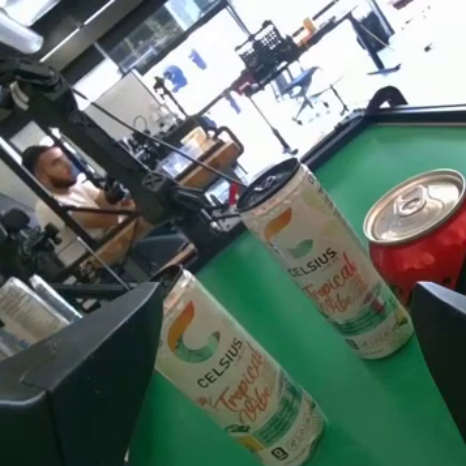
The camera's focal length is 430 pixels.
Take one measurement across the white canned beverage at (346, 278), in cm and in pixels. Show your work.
Physical span: about 16.6 cm
Opposite edges: (260, 177), (402, 344)
Span in pixels = sqrt((402 - 260)^2 + (344 - 177)^2) = 219 px
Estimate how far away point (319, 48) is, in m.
3.585
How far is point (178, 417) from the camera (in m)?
0.448
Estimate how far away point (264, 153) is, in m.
3.605
